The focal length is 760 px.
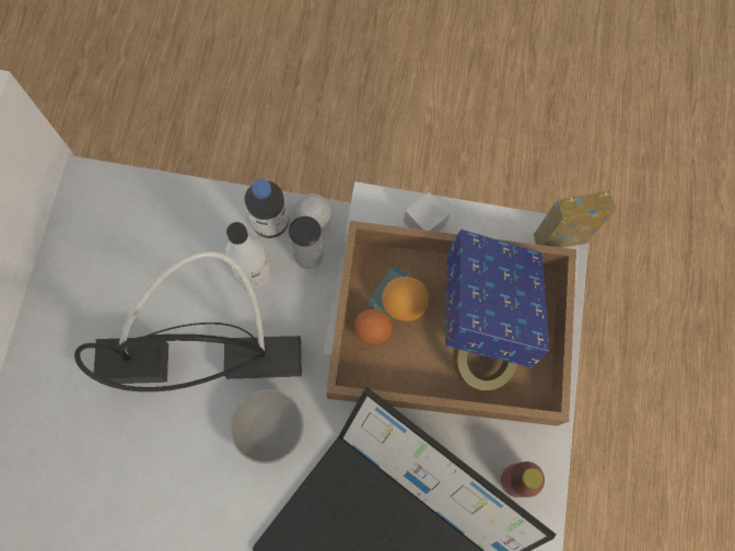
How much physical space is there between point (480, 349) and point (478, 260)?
15.1cm

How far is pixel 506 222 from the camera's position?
4.621ft

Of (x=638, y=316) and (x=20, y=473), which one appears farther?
(x=638, y=316)

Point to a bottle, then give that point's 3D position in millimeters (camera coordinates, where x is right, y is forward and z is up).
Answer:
(267, 209), at (-166, 1275, 110)

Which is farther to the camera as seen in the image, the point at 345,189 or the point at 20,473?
the point at 345,189

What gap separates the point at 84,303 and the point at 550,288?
0.824 meters

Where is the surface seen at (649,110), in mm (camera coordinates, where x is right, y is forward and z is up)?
(897, 2380, 524)

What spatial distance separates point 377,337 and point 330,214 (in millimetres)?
262

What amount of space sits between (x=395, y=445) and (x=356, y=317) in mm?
268

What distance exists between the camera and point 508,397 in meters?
1.311

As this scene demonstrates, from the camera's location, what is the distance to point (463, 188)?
228.5 cm

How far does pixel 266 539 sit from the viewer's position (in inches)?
48.36

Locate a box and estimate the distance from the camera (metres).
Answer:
(574, 220), 1.247 metres

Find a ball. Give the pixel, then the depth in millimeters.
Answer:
(313, 208), 1336 millimeters

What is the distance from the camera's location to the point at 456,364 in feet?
4.135

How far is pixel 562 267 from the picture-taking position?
1346mm

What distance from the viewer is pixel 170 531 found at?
1.240 meters

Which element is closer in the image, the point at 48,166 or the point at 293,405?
the point at 293,405

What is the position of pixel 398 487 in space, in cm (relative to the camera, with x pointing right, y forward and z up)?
(5.2, 125.6, -35.0)

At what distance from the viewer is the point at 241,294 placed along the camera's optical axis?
1.356m
